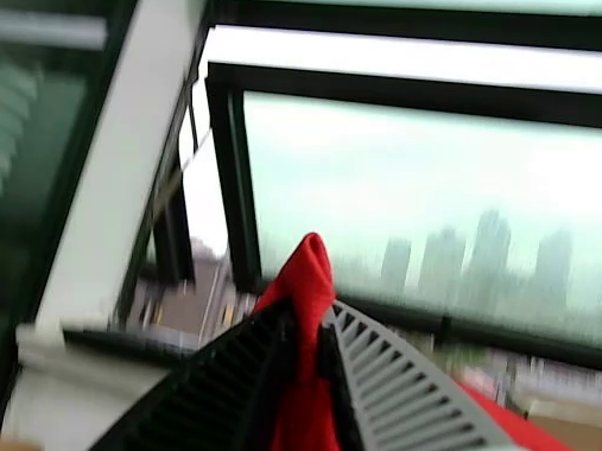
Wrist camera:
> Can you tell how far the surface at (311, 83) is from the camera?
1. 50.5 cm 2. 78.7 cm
2.
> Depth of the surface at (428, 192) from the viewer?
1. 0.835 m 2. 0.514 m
1.
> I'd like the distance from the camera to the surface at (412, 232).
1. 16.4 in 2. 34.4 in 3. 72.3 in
2.
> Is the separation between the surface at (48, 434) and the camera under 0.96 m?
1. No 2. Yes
2.
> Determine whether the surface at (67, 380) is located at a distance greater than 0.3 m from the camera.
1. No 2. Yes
2.
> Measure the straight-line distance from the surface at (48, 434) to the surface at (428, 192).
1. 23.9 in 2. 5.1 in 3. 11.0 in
1.
